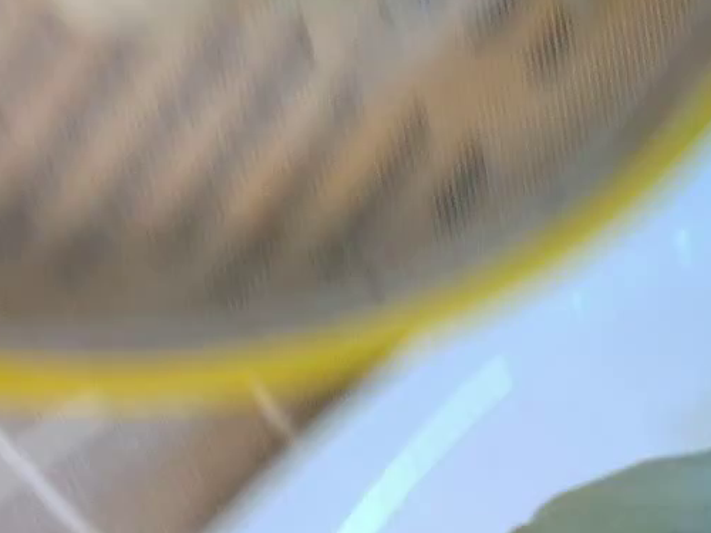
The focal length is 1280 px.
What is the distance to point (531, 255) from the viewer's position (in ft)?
0.697

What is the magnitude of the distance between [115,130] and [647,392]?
0.123 m

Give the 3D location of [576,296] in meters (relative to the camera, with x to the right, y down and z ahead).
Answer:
(0.047, 0.006, 0.273)

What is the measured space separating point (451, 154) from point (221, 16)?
0.050 metres

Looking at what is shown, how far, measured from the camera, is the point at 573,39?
0.252m

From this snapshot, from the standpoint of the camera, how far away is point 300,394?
0.921 feet

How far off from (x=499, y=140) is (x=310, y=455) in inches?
2.87

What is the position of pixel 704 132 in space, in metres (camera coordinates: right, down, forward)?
(0.059, -0.023, 0.214)

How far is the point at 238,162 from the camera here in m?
0.253

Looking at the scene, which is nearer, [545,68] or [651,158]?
[651,158]

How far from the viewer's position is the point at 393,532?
0.274 meters

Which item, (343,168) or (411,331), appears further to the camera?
(343,168)

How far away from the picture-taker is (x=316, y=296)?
0.232m

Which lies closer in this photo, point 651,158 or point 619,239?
point 651,158

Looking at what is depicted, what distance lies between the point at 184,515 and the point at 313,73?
0.324 ft

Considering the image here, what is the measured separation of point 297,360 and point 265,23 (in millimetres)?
72

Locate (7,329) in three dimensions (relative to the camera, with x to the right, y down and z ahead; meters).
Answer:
(-0.059, 0.011, 0.231)

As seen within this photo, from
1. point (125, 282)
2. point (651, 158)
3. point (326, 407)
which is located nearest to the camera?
point (651, 158)

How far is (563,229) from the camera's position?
213mm

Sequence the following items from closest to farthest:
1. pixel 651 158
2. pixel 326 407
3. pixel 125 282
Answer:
pixel 651 158 → pixel 125 282 → pixel 326 407

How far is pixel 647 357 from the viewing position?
0.907 ft

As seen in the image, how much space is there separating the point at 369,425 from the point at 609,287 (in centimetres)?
6.1

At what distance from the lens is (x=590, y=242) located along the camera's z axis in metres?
0.212
